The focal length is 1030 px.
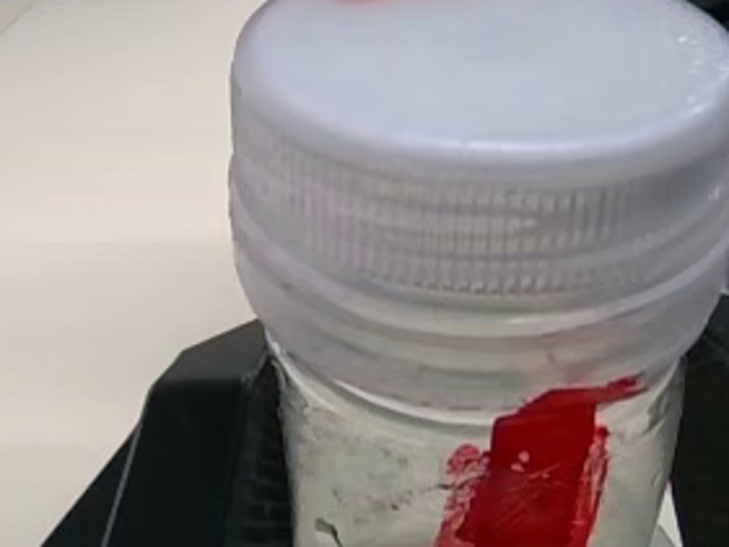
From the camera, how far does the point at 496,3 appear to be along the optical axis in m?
0.076

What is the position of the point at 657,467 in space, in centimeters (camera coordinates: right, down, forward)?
(2.2, 1.4, 7.7)

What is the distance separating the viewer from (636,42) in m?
0.069

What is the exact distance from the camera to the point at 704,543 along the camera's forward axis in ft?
0.263

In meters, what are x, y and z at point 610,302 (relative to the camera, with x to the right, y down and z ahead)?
(0.015, 0.002, 0.063)

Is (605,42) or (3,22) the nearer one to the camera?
(605,42)

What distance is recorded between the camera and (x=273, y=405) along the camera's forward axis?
0.079m

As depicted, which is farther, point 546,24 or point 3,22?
point 3,22

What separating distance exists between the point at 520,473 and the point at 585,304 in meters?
0.014

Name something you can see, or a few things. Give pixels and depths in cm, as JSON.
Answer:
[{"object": "white cap", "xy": [486, 115], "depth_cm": 6.1}]

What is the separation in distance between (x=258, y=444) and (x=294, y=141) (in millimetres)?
23

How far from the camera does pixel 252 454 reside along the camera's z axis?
0.072 meters

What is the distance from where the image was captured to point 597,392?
0.222ft

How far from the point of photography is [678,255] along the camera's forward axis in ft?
0.208

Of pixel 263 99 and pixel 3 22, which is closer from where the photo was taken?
pixel 263 99

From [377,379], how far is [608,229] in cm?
1.8

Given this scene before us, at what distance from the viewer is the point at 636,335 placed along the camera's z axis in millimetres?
66
